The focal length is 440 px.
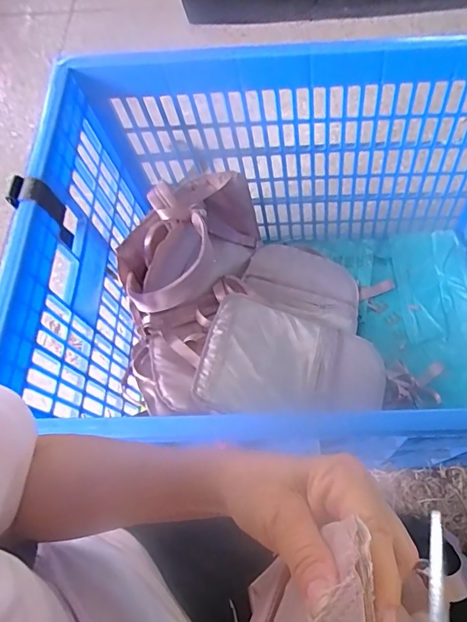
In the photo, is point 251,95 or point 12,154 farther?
point 12,154

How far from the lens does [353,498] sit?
0.618 feet

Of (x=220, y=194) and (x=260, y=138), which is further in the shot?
(x=220, y=194)

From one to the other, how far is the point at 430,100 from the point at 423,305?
0.44 meters

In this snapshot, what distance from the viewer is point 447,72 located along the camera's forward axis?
734mm

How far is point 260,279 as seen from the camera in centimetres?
105.9

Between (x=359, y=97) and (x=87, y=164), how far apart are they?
1.631 ft

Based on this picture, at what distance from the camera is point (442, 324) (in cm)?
99.3

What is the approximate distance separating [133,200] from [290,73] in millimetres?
433

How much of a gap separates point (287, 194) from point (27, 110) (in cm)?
113.4

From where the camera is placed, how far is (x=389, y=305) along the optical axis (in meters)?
1.04

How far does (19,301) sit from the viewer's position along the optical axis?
63.0 cm

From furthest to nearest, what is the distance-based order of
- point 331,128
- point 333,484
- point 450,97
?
point 331,128, point 450,97, point 333,484

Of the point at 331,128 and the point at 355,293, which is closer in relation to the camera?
the point at 331,128

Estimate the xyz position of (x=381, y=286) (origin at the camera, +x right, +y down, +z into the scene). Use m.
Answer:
(0.374, -0.057, 1.059)

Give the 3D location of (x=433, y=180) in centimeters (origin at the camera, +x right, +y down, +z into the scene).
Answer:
(45.0, -28.6, 95.1)

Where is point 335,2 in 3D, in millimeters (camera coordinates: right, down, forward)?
(373, -1053, 1605)

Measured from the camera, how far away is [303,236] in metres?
1.16

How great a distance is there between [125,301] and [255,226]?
35.5 centimetres

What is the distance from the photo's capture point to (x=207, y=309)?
1025 millimetres

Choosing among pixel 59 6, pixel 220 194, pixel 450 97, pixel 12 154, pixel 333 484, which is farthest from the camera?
pixel 59 6

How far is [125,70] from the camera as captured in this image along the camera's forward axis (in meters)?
0.83

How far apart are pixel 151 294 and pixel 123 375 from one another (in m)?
0.19
